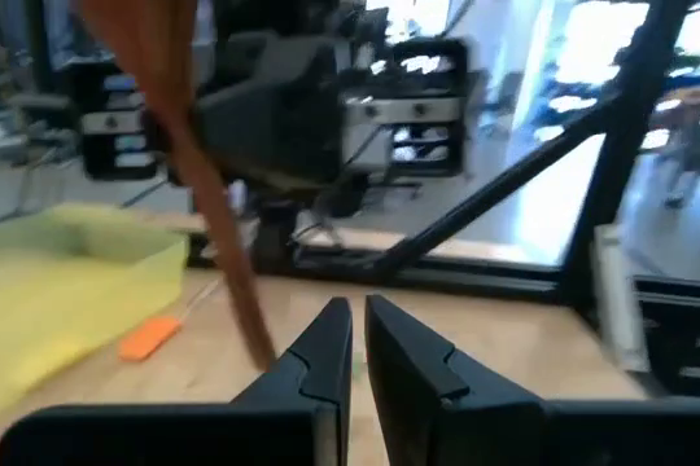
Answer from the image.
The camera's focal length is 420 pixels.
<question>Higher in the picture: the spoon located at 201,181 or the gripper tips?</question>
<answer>the spoon located at 201,181</answer>
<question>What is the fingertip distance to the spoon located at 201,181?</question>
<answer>5.9 cm</answer>
